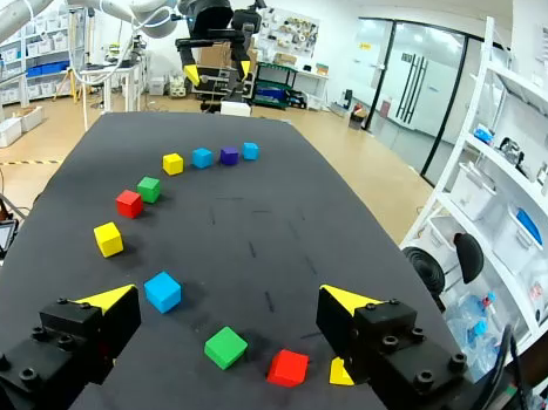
Q: How far does pixel (161, 401) lie from the point of view of this shot, in cm?
A: 16 centimetres
Q: Work out how far pixel (413, 47) is from pixel (161, 401). (in cm)
A: 465 centimetres
Q: Which is further into the scene, pixel (129, 132) or pixel (115, 377)?
A: pixel (129, 132)
Q: depth from camera for pixel (413, 47)
(in cm)
A: 298 centimetres
